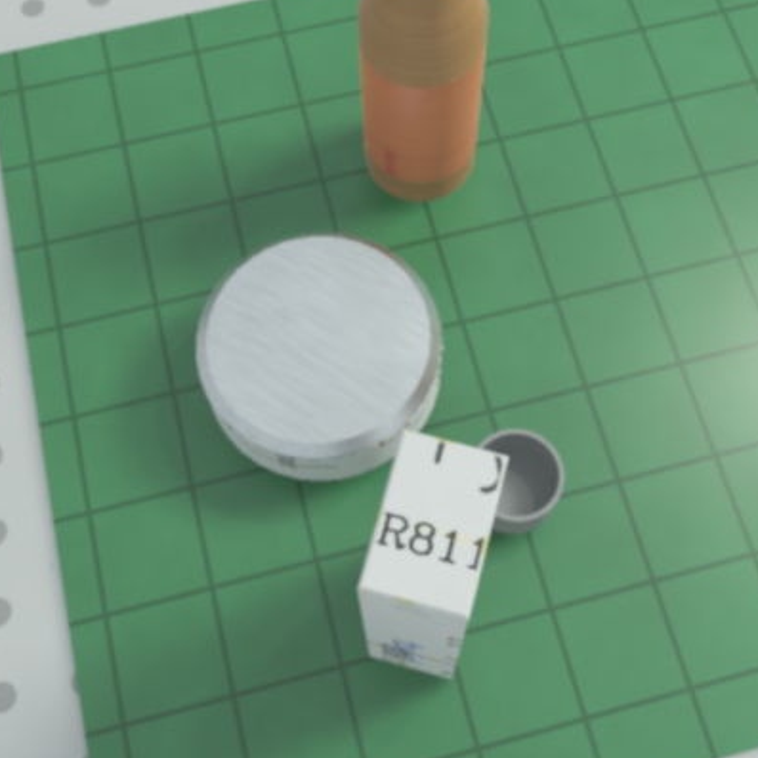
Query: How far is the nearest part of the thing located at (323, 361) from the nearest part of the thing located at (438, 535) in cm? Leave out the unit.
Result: 2.5
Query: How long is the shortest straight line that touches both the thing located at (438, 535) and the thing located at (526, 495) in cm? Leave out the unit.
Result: 1.0
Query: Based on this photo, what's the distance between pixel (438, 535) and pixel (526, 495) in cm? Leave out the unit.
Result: 12.4
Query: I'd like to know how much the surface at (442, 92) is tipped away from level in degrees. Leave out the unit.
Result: 90
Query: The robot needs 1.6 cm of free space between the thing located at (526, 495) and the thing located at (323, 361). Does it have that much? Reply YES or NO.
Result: YES
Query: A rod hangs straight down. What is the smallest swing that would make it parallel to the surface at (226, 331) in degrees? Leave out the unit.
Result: 90
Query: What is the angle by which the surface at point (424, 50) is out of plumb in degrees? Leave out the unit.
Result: 19
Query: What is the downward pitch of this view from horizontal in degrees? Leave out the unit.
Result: 69
